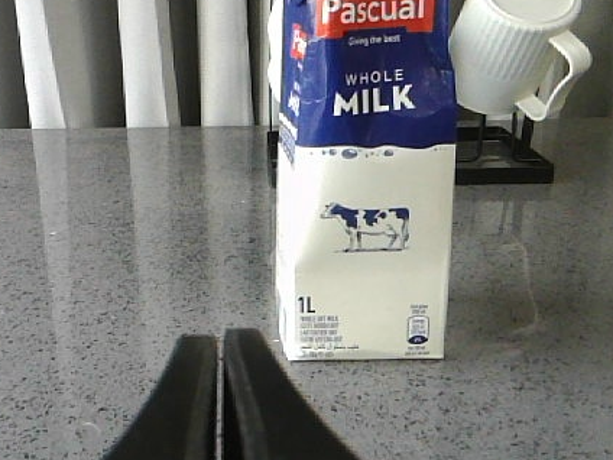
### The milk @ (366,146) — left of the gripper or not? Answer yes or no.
No.

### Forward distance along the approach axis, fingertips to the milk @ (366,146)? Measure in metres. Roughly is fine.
0.18

